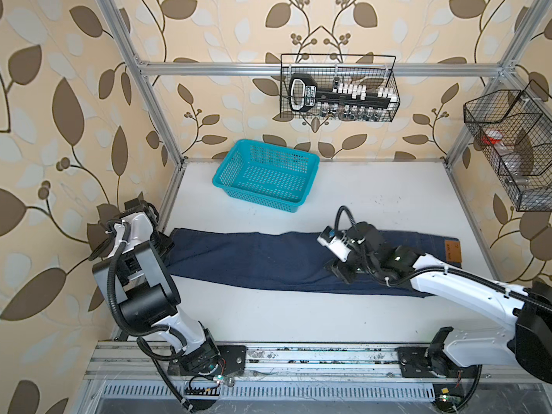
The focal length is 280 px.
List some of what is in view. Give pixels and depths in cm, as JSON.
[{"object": "black socket tool set", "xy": [339, 101], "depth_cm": 86.0}, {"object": "red capped clear container", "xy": [493, 137], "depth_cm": 82.4}]
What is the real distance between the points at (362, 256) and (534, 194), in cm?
41.4
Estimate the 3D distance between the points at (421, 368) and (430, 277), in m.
0.37
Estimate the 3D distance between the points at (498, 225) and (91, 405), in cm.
129.4
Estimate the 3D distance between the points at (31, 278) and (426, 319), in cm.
100.3
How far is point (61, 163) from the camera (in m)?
0.66
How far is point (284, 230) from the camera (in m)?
1.00
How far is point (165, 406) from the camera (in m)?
0.69
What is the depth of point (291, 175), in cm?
118.3
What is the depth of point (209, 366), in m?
0.70
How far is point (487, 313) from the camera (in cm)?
47.5
